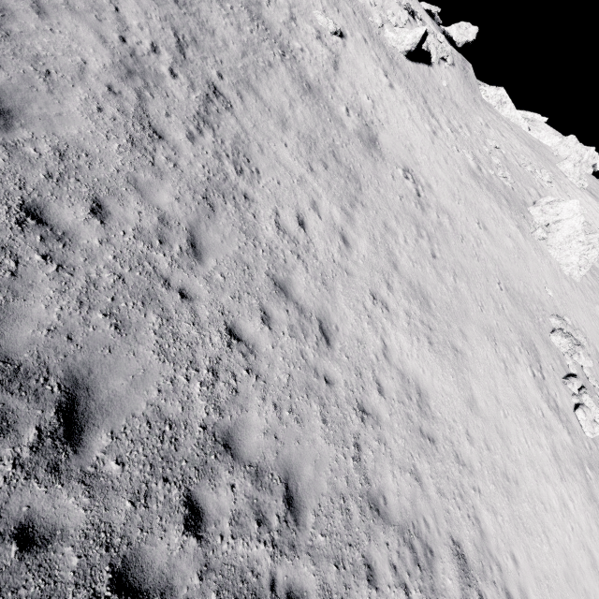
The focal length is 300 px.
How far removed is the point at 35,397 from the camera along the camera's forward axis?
13.6 feet

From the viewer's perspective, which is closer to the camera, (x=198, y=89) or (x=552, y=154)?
(x=198, y=89)

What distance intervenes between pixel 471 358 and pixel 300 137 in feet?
37.9

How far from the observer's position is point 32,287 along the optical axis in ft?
15.3

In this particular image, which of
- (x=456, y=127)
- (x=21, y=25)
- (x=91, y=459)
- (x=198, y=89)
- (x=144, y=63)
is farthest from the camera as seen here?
(x=456, y=127)

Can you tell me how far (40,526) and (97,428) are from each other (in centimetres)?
118

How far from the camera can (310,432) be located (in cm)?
677

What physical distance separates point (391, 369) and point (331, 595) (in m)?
5.67

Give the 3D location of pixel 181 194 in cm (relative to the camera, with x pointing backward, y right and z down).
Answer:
(-750, -297, -264)

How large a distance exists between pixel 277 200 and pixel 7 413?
8.21 metres

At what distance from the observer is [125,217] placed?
20.6 feet

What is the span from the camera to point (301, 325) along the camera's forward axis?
8094 mm

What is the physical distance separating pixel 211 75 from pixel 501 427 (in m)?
16.8

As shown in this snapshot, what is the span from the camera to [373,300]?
10.6 meters

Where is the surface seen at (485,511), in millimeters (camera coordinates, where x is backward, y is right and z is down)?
(-9094, 5641, 6437)

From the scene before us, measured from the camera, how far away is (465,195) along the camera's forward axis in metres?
19.4

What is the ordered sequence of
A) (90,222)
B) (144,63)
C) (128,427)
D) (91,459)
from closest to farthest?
(91,459), (128,427), (90,222), (144,63)

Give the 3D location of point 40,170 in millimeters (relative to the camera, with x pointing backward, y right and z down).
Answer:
(-5555, -4800, -2387)

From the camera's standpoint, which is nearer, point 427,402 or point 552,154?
point 427,402

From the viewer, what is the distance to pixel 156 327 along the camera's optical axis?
5.68 m

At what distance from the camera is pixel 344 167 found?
1348cm

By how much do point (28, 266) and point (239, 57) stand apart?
12557mm

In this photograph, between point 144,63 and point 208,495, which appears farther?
point 144,63
